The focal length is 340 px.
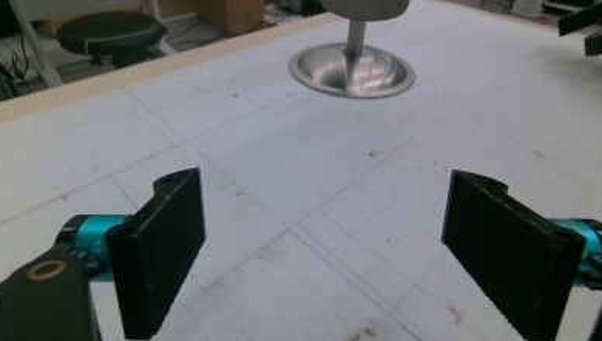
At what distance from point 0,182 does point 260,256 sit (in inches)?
7.84

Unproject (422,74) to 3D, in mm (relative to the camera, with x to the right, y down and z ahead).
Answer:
(145, -115, 406)

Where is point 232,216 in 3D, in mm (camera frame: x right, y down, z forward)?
(-46, 31, 221)

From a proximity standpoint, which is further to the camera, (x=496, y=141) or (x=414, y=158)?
(x=496, y=141)

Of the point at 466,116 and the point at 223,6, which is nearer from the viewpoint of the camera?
the point at 466,116

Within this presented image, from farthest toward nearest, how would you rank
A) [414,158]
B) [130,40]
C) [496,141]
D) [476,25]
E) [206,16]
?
[206,16] > [130,40] > [476,25] > [496,141] > [414,158]

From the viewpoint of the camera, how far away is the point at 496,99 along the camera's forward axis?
36.8 cm

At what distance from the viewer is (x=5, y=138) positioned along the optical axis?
27.2cm

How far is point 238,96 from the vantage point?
1.129 ft

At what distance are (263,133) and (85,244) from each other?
0.228 meters

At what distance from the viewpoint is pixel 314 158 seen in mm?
274

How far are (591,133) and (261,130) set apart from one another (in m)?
0.314

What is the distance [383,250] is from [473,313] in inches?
2.24

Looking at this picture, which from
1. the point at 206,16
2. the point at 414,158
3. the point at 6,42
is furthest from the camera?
the point at 206,16

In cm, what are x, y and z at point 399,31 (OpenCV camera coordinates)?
(15.1, -21.4, 52.0)

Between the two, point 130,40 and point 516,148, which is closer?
point 516,148

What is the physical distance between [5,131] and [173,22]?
2394mm

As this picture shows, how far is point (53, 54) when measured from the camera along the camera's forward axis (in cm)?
180.8

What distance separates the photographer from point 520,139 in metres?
0.312

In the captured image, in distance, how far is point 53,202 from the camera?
0.222 m

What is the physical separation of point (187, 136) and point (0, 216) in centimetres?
13.7

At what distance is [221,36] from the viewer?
2191mm

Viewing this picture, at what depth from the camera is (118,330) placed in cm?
16.2
